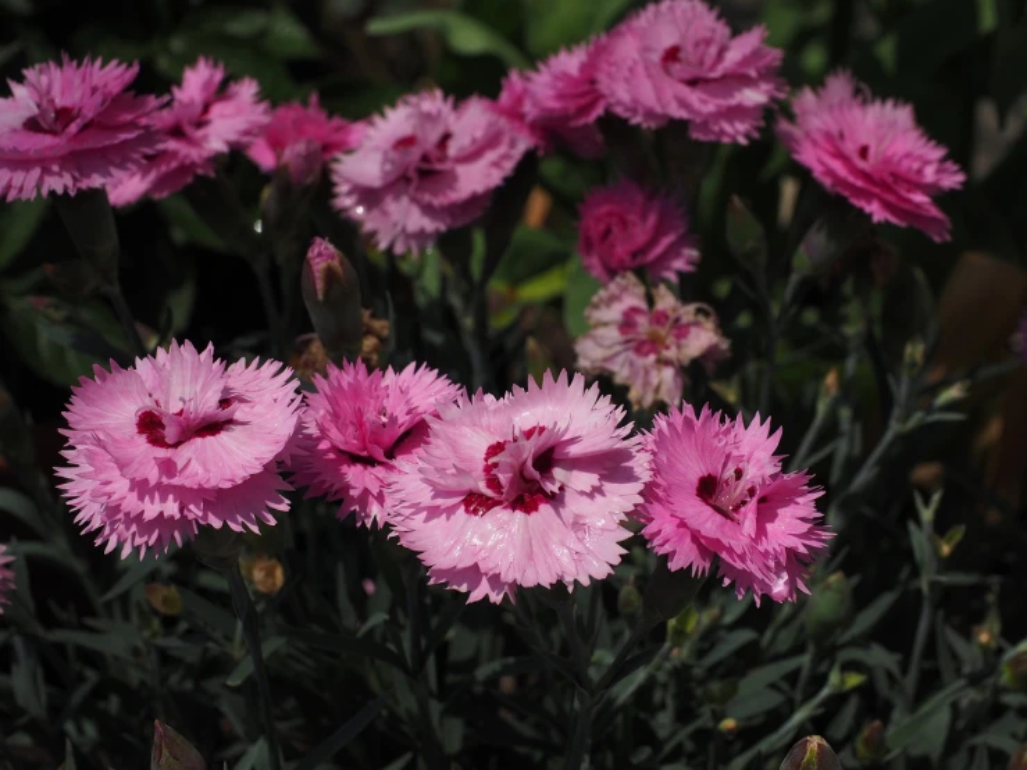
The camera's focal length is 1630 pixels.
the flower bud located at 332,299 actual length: 1.0in
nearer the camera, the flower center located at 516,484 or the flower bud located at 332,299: the flower center
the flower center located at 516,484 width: 0.7in
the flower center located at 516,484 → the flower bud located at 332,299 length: 2.9in
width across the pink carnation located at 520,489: 1.7in
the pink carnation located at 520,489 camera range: 10.5in
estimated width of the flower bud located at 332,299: 0.4in
